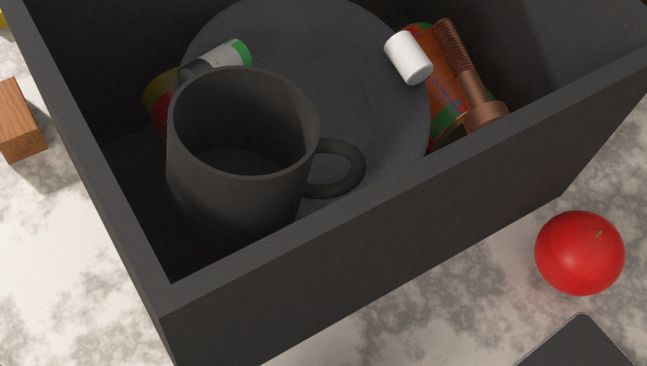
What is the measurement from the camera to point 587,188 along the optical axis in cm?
67.2

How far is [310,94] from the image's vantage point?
0.550 metres

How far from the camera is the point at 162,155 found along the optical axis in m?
0.648

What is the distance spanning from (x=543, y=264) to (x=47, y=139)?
45.3cm

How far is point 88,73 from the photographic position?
559 mm

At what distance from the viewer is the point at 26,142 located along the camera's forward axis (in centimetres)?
62.0

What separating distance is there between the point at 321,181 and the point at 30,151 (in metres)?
0.281

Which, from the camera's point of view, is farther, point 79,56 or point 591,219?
point 591,219

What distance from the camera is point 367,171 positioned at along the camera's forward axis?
0.535 metres

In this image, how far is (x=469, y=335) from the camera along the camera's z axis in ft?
1.953

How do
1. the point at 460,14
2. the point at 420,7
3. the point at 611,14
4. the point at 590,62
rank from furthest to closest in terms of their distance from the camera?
the point at 420,7
the point at 460,14
the point at 590,62
the point at 611,14

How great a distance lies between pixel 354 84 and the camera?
0.560 m

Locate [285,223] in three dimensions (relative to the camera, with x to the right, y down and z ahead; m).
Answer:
(-0.024, 0.026, 0.454)

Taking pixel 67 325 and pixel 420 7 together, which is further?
pixel 420 7

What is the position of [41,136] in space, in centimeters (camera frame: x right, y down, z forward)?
(-24.8, -4.1, 62.5)

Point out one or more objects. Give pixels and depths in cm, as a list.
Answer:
- cylinder (408,58): 52.6 cm
- bolt (467,78): 60.0 cm
- mug (244,142): 49.9 cm

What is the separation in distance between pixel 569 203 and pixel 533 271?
0.268 feet

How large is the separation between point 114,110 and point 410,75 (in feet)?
0.861
